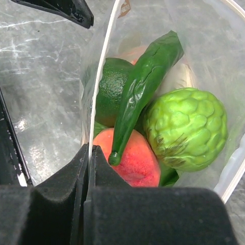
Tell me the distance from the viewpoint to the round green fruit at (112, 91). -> The camera sees the round green fruit at (112, 91) at a depth of 19 cm.
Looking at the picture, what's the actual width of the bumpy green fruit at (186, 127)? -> A grasp on the bumpy green fruit at (186, 127) requires a jaw opening of about 6 cm.
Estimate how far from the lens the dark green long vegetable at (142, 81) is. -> From the lens, the dark green long vegetable at (142, 81) is about 17 cm away.
